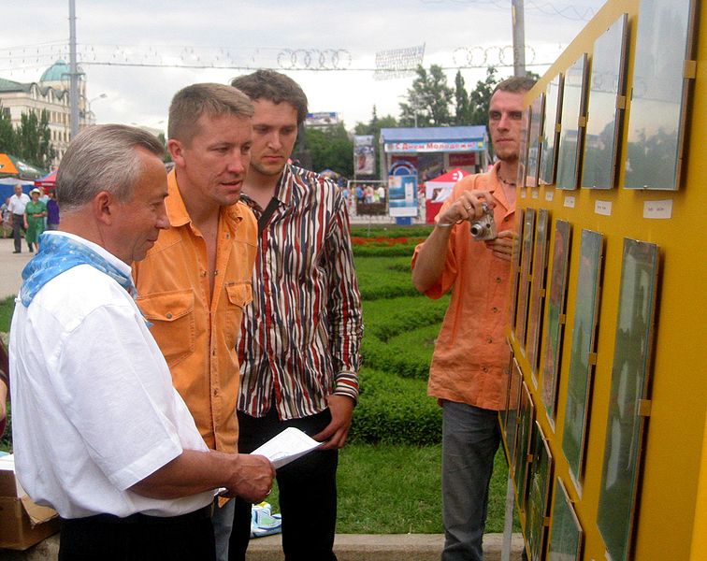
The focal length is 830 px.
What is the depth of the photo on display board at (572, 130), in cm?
193.8
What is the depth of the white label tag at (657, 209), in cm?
123.5
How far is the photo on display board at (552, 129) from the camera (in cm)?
227.0
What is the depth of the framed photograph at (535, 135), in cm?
261.9
